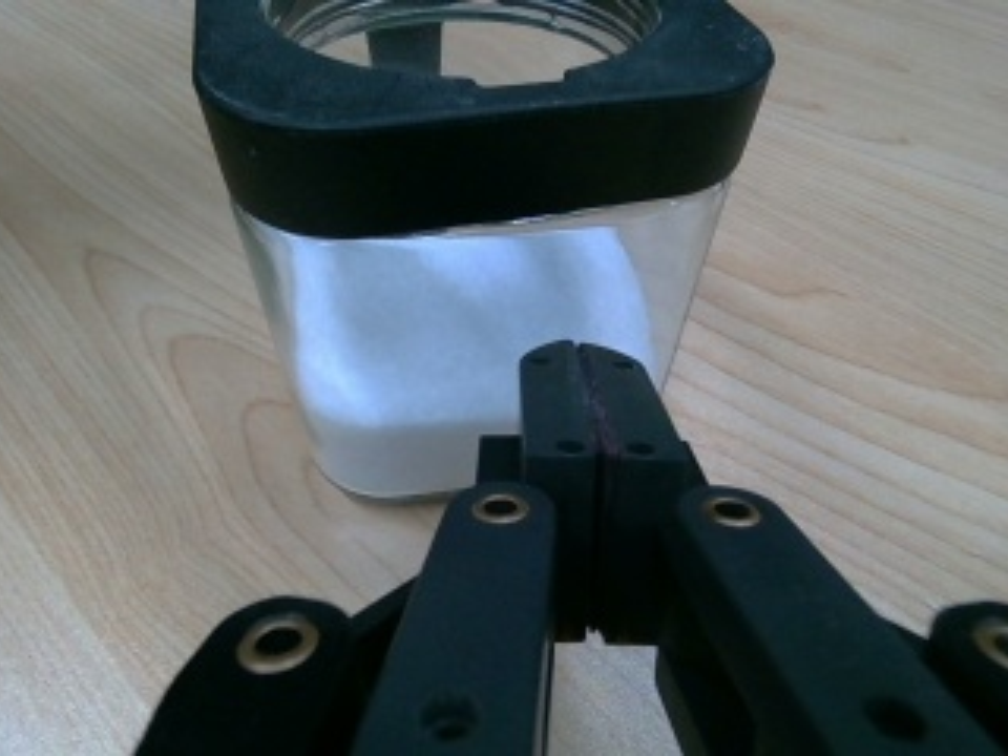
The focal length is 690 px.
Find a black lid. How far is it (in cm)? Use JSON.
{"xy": [363, 149], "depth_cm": 7.5}
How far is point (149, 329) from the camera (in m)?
0.16
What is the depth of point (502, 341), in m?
0.11
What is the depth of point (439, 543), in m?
0.07
